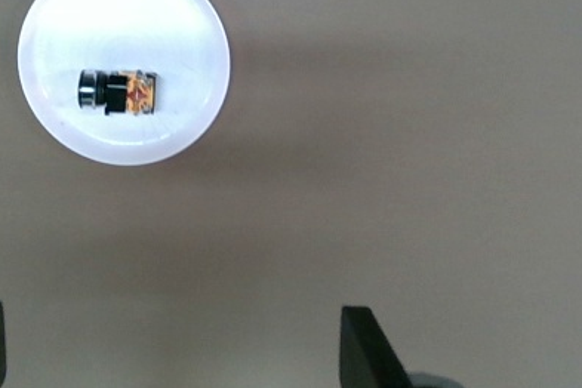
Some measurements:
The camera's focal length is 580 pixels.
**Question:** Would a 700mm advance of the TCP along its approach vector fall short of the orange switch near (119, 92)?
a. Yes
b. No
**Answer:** b

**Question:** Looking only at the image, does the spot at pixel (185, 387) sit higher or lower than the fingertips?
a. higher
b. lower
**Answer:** b

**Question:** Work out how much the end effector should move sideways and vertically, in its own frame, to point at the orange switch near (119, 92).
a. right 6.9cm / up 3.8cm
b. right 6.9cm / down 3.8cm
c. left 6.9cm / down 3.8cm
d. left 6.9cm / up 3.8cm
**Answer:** d

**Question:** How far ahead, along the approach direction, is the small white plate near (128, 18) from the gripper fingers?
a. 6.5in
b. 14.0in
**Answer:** b

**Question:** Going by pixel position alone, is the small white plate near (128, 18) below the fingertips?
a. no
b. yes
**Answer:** a

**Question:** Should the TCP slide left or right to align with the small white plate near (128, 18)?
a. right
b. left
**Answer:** b

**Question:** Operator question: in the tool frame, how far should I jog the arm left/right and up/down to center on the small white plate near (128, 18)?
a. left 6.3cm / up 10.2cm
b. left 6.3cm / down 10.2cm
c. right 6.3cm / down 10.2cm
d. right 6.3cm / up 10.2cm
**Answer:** a

